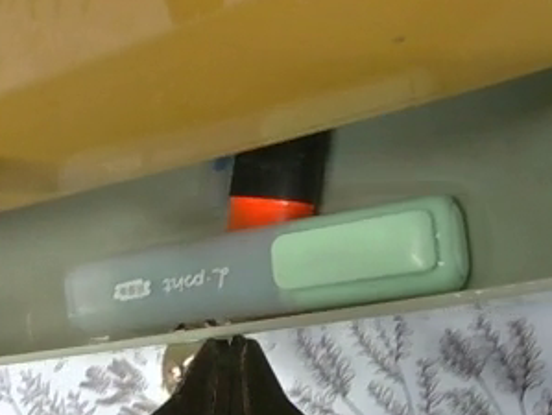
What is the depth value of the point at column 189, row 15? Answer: 8.8 cm
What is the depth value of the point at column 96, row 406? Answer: 28.0 cm
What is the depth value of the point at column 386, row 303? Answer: 15.2 cm
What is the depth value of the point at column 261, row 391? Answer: 10.9 cm
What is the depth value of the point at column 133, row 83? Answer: 10.6 cm
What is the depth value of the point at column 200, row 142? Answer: 13.4 cm
